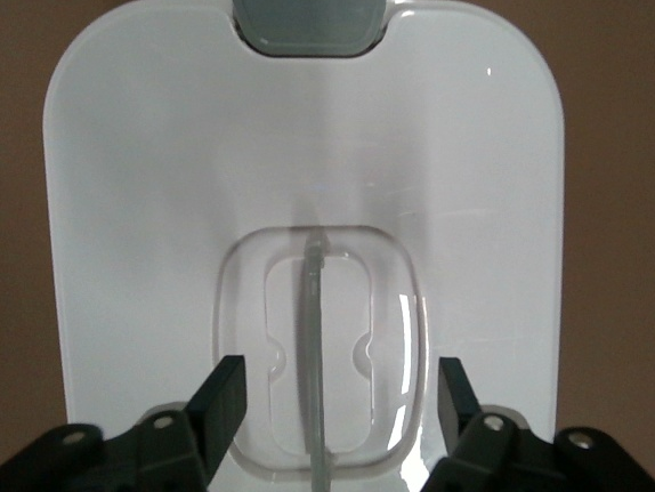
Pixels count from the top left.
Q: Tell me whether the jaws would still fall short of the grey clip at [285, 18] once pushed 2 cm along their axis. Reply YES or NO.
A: YES
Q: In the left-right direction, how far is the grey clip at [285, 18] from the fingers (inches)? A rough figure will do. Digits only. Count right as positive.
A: -1
